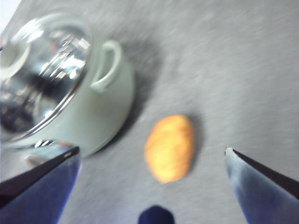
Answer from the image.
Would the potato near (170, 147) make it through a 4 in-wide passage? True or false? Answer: true
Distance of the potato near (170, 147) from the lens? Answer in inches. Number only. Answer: 10.8
